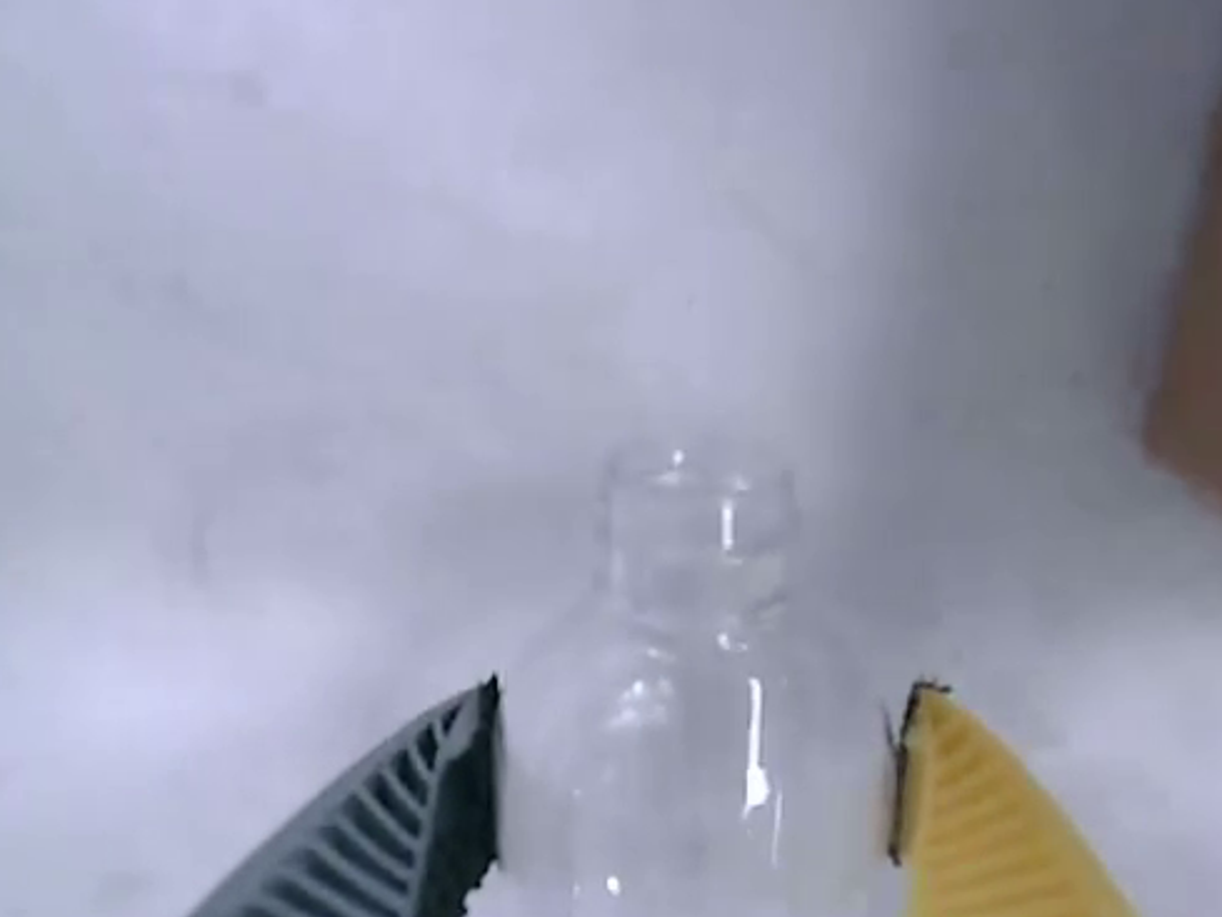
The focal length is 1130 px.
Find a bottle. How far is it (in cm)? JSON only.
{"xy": [695, 780], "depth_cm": 13.0}
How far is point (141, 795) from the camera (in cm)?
15.0
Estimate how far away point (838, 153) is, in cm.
12.9
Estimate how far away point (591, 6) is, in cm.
12.4
